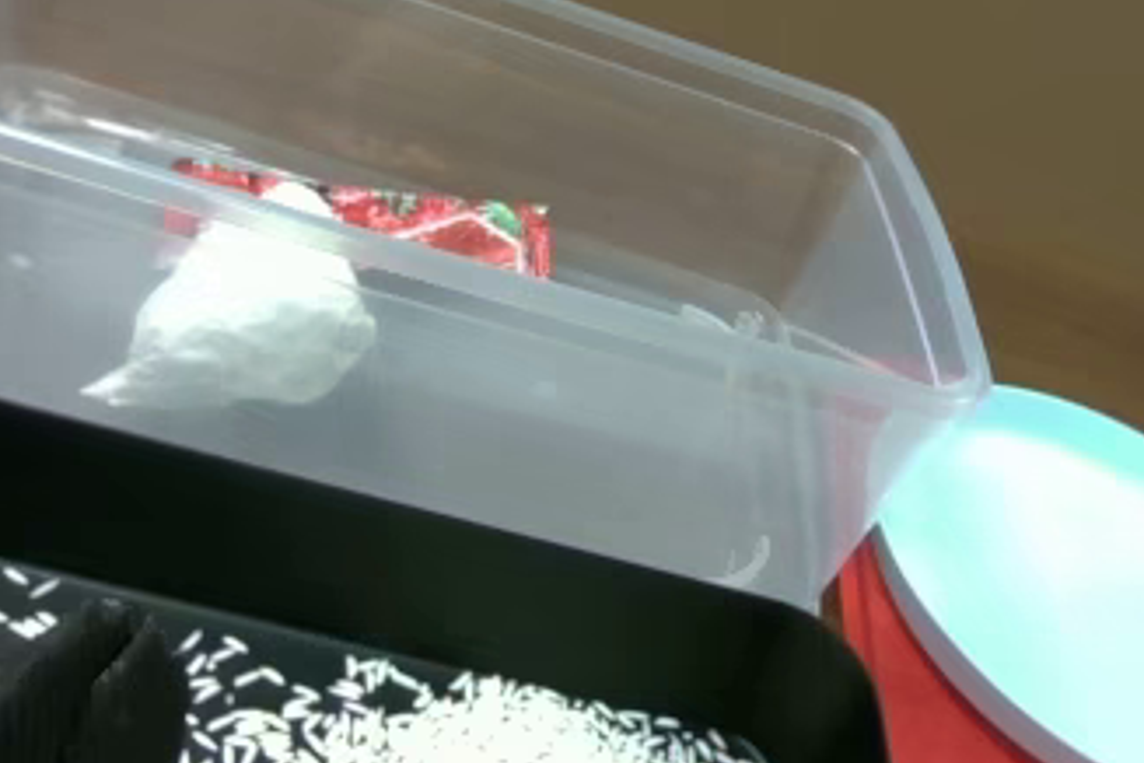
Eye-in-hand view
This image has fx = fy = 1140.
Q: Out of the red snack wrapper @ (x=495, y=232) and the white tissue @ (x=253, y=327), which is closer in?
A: Looks like the white tissue.
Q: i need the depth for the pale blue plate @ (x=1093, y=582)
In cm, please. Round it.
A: Close to 40 cm.
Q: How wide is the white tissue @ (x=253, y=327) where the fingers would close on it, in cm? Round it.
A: 5 cm wide.
